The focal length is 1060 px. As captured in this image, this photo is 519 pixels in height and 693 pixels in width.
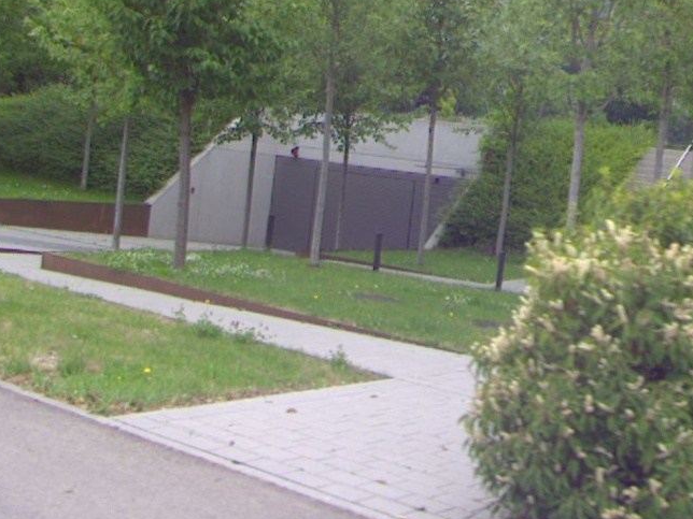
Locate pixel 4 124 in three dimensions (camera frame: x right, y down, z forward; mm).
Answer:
(-9110, -3577, 30046)

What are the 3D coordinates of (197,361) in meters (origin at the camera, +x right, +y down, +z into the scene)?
(-1.00, 0.67, 7.50)

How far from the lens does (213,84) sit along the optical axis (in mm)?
11862

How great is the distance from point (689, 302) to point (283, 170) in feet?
81.7

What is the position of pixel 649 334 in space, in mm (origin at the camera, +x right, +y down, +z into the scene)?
(1107, 266, 3774)

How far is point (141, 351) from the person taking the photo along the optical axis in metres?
7.82

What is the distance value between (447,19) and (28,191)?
505 inches

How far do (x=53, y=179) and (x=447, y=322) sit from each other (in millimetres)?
18342

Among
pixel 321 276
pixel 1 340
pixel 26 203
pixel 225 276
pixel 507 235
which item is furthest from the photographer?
pixel 26 203

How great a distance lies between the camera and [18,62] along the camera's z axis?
75.8 ft

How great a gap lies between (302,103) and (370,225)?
9.09 metres

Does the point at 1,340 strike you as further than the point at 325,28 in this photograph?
No

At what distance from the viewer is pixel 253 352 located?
815 centimetres

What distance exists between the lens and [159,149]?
2641cm

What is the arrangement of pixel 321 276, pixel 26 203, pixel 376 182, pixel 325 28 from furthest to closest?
pixel 376 182 > pixel 26 203 > pixel 325 28 > pixel 321 276

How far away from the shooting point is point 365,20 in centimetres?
1395

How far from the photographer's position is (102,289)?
12007mm

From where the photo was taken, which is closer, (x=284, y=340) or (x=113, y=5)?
(x=284, y=340)

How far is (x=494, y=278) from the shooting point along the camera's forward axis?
16728mm

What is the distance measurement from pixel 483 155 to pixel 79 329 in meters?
15.4

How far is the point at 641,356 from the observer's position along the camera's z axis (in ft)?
12.6

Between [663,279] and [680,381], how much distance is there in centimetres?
52

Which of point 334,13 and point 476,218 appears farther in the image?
point 476,218
